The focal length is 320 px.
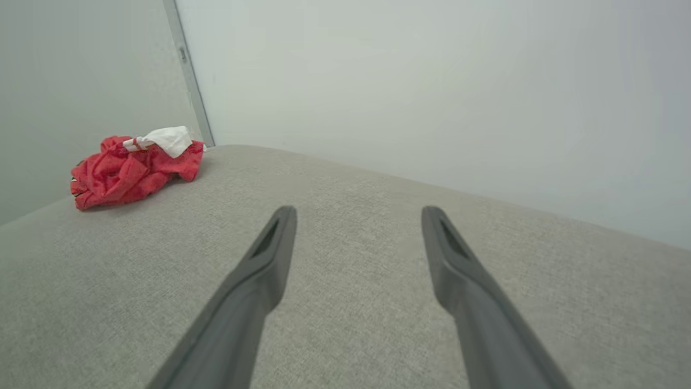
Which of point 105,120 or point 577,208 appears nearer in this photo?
point 577,208

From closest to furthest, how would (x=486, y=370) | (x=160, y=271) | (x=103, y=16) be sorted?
(x=486, y=370) < (x=160, y=271) < (x=103, y=16)

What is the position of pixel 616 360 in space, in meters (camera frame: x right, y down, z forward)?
(0.154, 0.094, 0.167)

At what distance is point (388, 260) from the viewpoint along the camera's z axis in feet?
0.846

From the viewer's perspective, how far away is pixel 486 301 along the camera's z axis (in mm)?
70

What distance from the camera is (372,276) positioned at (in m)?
0.242

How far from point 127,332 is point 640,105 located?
1.838ft

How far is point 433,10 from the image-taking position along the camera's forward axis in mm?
460

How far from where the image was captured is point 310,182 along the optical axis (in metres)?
0.418

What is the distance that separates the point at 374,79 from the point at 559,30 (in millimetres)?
285

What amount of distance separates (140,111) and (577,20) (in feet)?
3.086

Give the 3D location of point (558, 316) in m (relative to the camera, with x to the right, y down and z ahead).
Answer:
(0.138, 0.080, 0.197)

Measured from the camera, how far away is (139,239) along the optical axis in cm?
31.4

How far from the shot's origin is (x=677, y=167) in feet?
1.167

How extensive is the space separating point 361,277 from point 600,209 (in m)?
0.394

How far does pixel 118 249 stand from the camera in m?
0.302

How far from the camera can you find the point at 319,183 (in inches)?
16.25

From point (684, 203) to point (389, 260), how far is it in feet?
1.321

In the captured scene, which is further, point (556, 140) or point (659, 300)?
point (556, 140)

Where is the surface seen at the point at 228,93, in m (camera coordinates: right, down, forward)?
(-0.316, -0.272, 0.860)

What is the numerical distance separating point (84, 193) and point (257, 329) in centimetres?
42.7

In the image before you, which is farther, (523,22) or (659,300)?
(523,22)

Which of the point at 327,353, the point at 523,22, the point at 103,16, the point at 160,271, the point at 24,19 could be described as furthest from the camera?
the point at 103,16
